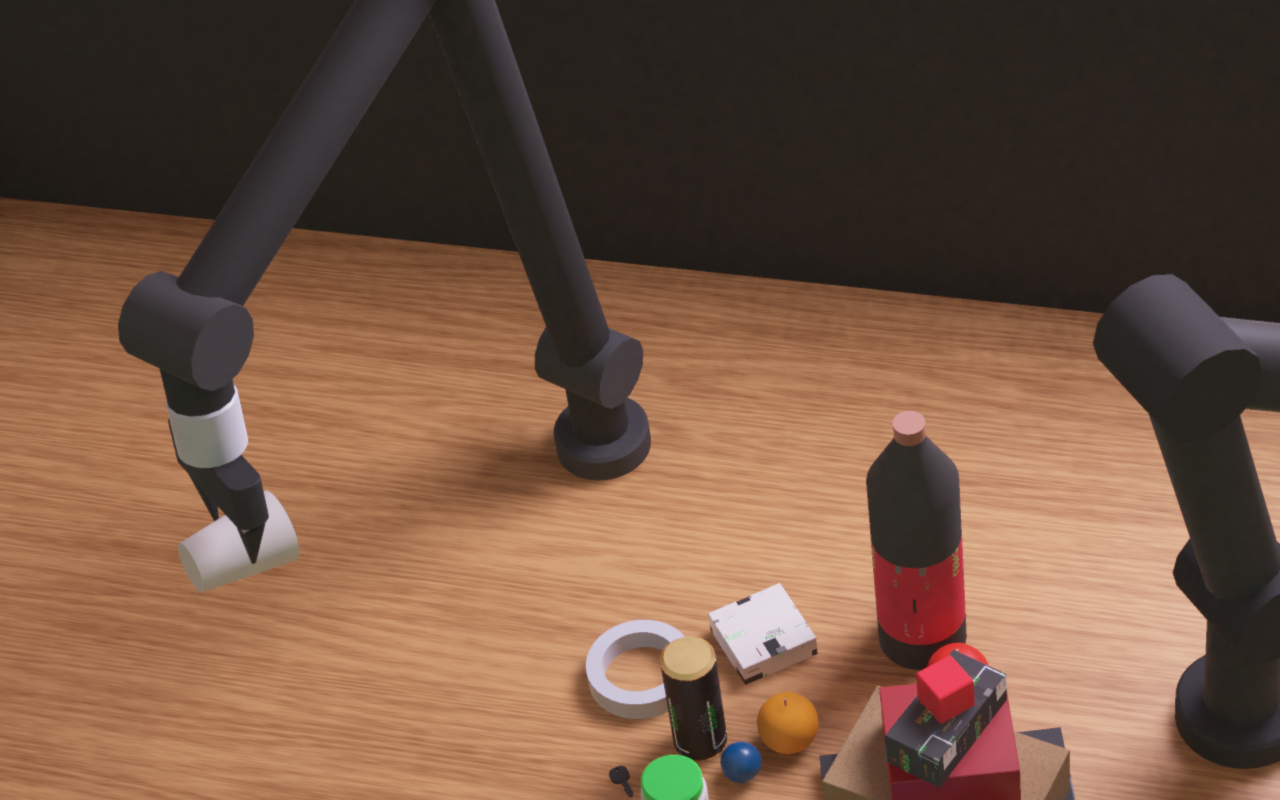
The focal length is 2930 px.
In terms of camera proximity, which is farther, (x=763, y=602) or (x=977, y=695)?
(x=763, y=602)

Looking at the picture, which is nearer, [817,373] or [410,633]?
[410,633]

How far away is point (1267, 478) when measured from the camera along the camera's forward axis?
3.03 metres

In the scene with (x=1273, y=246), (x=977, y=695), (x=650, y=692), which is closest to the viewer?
(x=977, y=695)

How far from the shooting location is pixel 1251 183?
303.2cm

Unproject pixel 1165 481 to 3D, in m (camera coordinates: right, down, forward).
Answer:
(0.545, 0.085, 3.043)

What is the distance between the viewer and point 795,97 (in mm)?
3111

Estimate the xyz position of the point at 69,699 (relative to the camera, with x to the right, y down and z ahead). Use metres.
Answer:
(-0.584, 0.306, 3.001)

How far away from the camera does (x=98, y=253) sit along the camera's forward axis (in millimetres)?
3475

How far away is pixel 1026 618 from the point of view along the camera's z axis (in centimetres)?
293.7

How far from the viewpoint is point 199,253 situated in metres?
2.50

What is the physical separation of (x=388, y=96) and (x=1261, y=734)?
3.925ft

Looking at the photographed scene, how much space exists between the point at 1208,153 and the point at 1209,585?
567mm

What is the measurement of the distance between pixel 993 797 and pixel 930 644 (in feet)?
0.79

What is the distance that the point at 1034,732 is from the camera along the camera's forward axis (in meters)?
2.82

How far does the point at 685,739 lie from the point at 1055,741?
1.163 ft

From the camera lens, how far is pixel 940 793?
266.5 cm
